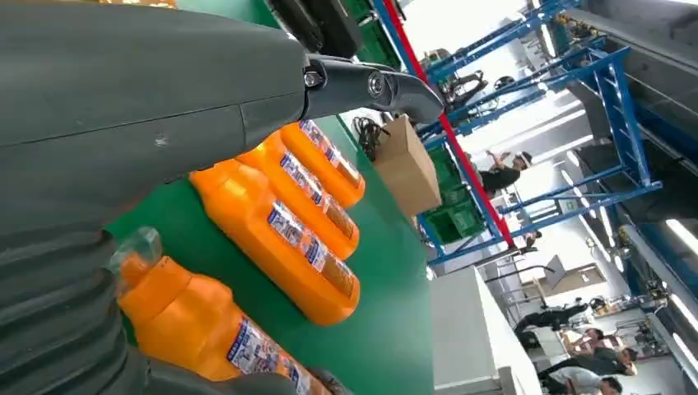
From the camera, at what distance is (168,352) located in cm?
24.1
